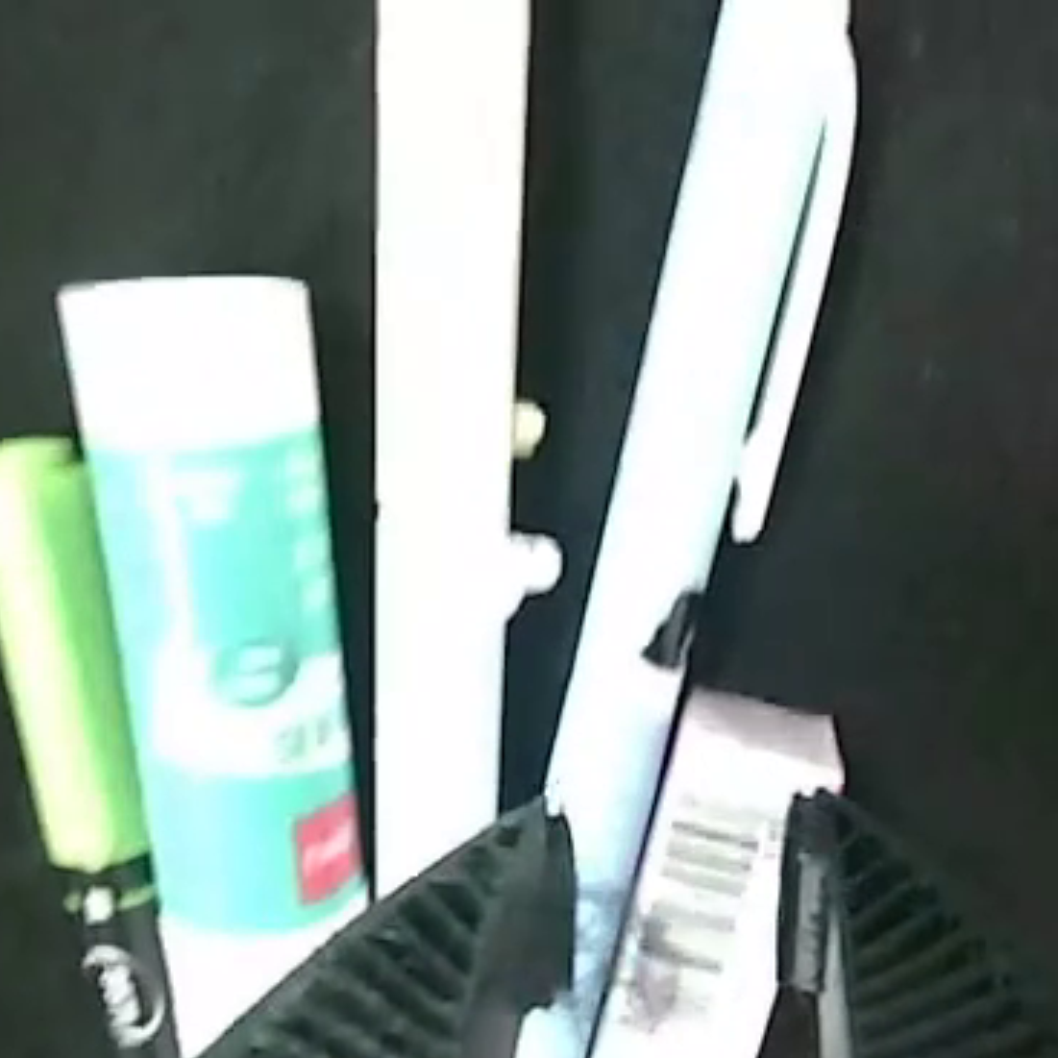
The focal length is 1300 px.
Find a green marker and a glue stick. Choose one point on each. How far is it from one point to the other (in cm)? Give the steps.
Green marker: at (47, 635), depth ~ 12.7 cm
Glue stick: at (234, 635), depth ~ 12.0 cm
Offset across the image ~ 2.0 cm
Depth offset = 12.7 - 12.0 = 0.7 cm
Total distance = sqrt(offset across the image**2 + depth offset**2) = sqrt(2.0**2 + 0.7**2) = 2.1 cm
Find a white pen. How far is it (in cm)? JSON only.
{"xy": [710, 376], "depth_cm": 11.8}
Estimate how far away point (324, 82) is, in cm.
12.0
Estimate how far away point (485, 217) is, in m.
0.109
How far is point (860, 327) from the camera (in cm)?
12.5
